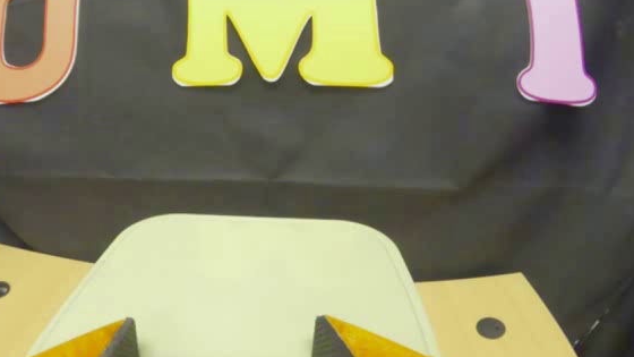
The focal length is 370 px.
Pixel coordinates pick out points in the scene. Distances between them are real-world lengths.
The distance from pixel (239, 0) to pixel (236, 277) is 467 millimetres.
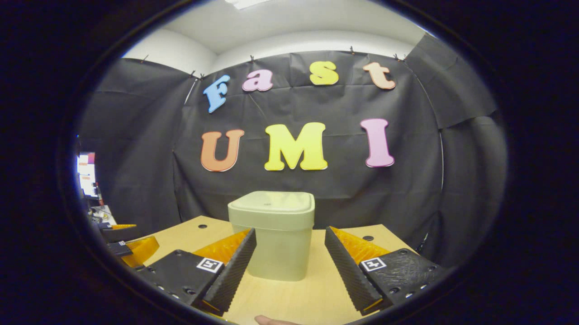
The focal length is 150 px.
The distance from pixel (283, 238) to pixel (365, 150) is 633 millimetres.
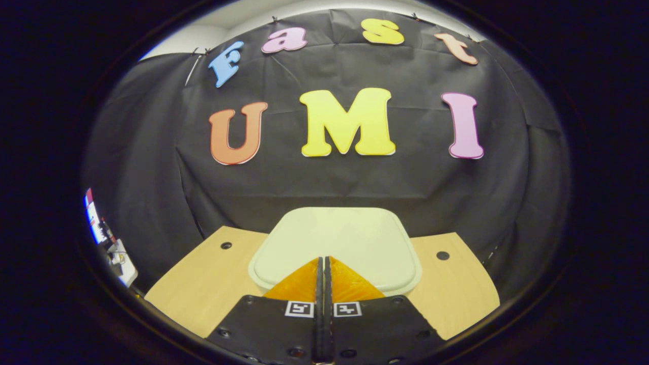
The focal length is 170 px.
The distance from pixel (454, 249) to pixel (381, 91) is 740 millimetres.
